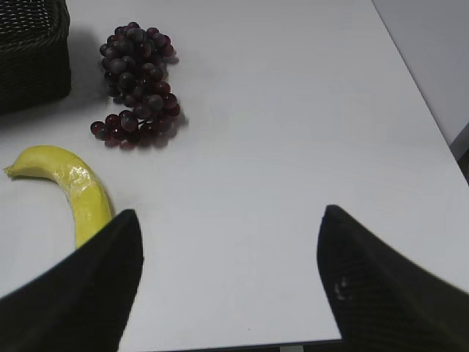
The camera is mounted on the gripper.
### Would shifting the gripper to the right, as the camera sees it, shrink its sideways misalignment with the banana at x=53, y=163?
no

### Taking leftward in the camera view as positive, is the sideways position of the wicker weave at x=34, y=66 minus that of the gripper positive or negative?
positive

